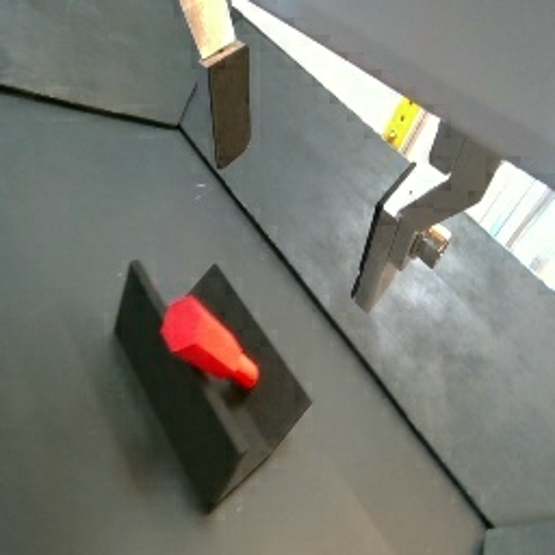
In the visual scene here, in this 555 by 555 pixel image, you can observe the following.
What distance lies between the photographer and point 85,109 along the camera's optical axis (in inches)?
16.81

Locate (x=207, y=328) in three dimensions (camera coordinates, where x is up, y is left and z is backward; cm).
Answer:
(-1.9, 3.3, -17.4)

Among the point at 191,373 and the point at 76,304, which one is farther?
the point at 76,304

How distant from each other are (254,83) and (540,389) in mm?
481

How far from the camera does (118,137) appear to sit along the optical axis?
427 millimetres

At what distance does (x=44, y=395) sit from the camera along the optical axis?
0.193 meters

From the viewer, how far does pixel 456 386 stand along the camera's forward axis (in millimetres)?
355

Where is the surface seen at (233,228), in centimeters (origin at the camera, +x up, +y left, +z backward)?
(4.8, 4.8, -42.9)

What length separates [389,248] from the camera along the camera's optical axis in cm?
11.5

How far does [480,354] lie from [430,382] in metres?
0.060

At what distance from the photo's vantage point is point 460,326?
37.5 cm

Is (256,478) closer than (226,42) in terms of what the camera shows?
No

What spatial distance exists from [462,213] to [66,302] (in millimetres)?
434

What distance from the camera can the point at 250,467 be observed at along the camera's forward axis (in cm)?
22.3

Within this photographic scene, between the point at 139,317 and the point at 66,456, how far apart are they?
71 mm

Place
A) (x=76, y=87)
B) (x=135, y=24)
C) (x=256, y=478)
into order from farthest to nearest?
1. (x=135, y=24)
2. (x=76, y=87)
3. (x=256, y=478)

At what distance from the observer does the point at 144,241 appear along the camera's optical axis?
0.325 m

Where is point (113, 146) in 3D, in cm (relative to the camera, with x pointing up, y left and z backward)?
(12.1, 19.0, -40.7)

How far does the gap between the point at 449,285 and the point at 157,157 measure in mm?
383

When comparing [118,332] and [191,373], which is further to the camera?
[118,332]

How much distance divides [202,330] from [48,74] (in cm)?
36.8

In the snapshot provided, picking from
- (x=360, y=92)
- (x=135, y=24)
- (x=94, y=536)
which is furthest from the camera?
(x=360, y=92)

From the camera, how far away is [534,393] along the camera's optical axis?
34.3 centimetres
